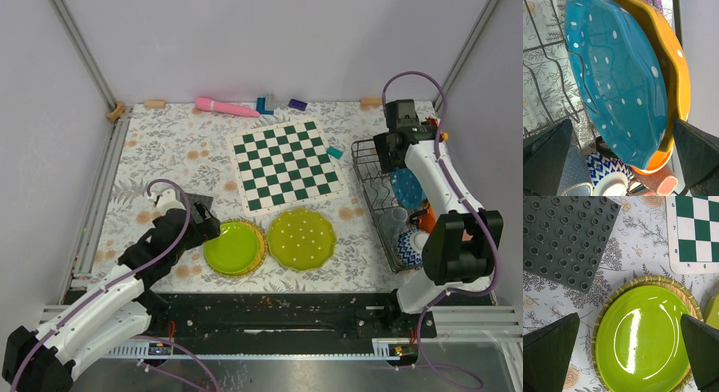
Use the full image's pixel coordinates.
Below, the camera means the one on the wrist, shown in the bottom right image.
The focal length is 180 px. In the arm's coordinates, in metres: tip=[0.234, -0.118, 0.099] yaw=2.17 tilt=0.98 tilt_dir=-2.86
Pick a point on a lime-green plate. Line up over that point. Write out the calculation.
Lime-green plate: pixel (640, 335)
Spot straight below the gripper: (606, 313)
Error right in the image ≈ 0.053 m
Error up in the image ≈ -0.032 m
Image right, in the arm's axes = (cos(yaw), sin(yaw)) = (cos(2.17), sin(2.17)) = (-0.564, 0.826)
Image up, in the arm's axes = (-sin(yaw), cos(yaw)) = (-0.826, -0.564)
Move = error right * image right + error up * image up = 0.053 * (-0.564, 0.826) + (-0.032) * (-0.826, -0.564) = (-0.003, 0.062) m
New position = tip + move = (0.234, -0.118) + (-0.003, 0.062) = (0.231, -0.056) m
Distance to move = sqrt((-0.003)^2 + 0.062^2) = 0.062 m
Lined up before moving (within 0.02 m)? 0.062 >= 0.02, so no
